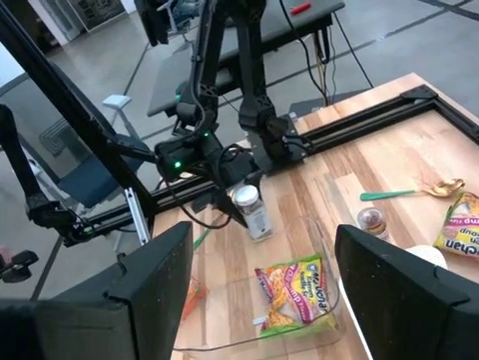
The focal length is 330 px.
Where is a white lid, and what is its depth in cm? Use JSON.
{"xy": [247, 194], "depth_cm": 60.1}
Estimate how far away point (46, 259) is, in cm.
242.4
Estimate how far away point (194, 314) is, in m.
0.594
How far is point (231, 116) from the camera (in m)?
2.868
